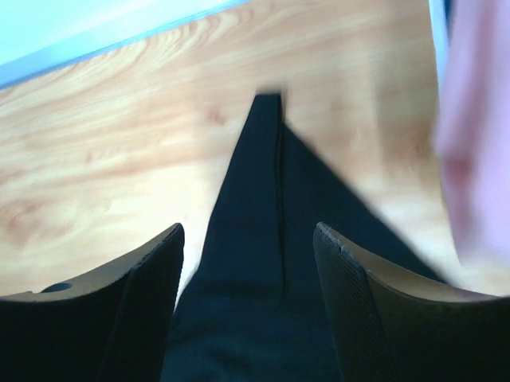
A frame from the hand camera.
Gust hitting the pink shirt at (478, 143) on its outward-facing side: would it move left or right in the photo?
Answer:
Left.
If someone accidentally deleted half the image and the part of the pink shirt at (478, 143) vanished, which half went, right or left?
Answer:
Right.
